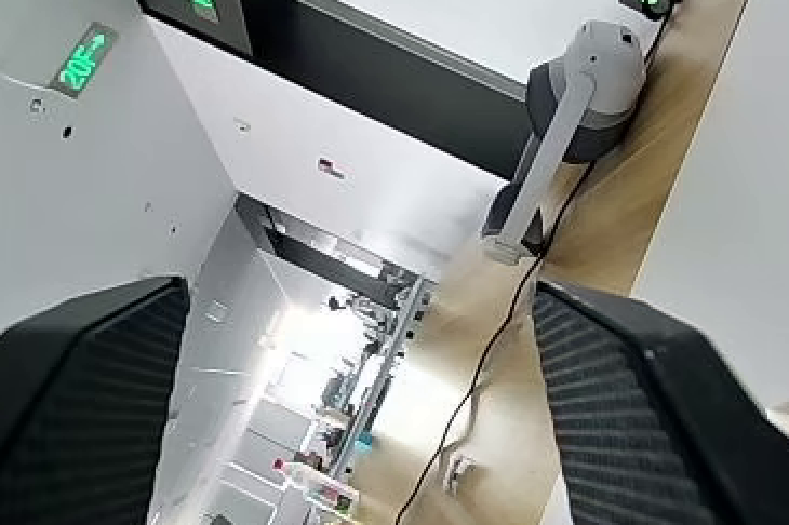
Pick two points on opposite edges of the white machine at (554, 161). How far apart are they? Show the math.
True size ≈ 26.8 cm
Opposite edges: (516, 263), (607, 25)
Size in pixels = √((607 − 516)² + (263 − 25)²) = 255 px
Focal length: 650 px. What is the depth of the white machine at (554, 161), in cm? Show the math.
Distance from the camera = focal length × true size ÷ size in pixels = 650 × 26.8 ÷ 255 = 68.3 cm
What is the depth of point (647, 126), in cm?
60.8
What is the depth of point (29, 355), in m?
0.07
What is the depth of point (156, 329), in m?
0.09
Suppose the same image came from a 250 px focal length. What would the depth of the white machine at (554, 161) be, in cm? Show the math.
Distance from the camera = focal length × true size ÷ size in pixels = 250 × 26.8 ÷ 255 = 26.3 cm
